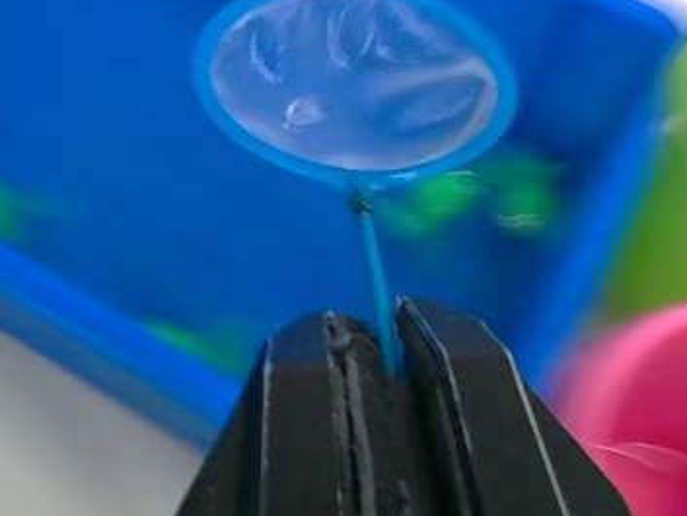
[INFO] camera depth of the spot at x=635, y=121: 24.9 cm
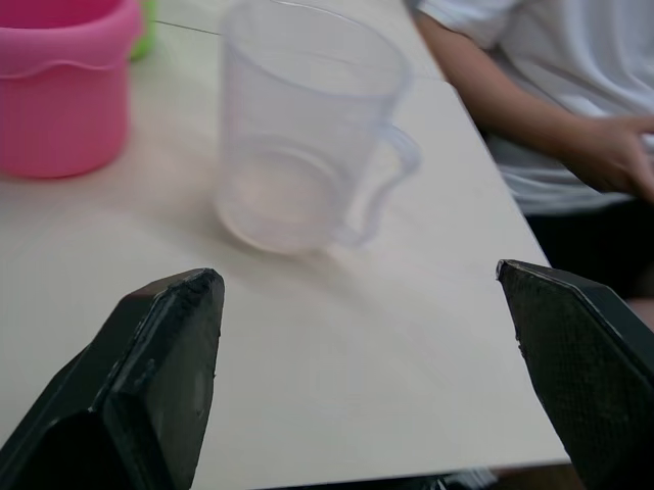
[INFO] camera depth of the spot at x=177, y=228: 21.5 cm
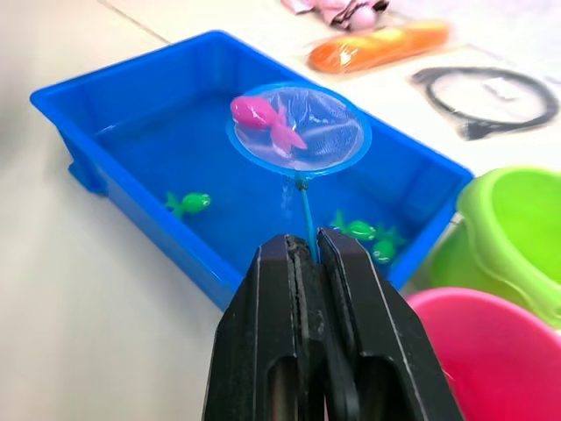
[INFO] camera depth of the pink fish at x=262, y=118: 18.7 cm
